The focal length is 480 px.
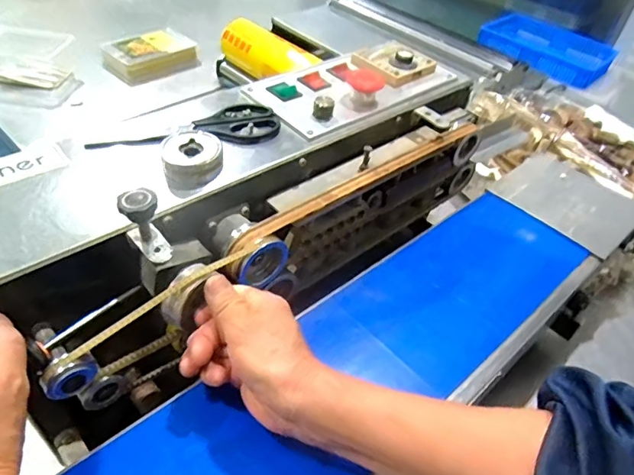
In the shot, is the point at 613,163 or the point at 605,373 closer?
the point at 605,373

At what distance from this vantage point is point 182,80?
1.012 metres

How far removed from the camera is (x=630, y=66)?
2143 millimetres

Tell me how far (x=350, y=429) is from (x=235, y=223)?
18.9 cm

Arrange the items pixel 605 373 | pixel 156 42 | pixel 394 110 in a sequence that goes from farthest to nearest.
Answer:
pixel 156 42
pixel 605 373
pixel 394 110

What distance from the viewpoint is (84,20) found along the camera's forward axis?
1.326 m

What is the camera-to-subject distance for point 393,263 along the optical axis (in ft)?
1.603

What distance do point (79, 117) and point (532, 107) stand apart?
2.620ft

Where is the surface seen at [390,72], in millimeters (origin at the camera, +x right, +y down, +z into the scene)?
(82, -183, 529)

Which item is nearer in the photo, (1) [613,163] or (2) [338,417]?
(2) [338,417]

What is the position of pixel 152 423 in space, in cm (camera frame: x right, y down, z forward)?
(-12.0, 13.6, 34.7)

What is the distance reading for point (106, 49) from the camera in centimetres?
101.6

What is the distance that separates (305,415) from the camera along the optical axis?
0.959ft

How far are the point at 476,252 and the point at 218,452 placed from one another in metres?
0.332

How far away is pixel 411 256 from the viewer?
49.9 centimetres

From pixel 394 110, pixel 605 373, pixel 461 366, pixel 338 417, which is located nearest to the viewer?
pixel 338 417

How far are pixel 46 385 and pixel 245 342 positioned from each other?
0.128 m

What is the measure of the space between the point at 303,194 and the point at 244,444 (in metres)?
0.213

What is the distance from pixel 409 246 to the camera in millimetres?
516

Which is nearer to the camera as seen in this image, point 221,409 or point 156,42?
point 221,409

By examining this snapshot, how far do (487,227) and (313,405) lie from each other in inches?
13.60

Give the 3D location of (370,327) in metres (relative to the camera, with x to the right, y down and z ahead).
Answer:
(0.049, 0.081, 0.432)

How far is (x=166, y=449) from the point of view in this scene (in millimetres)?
336
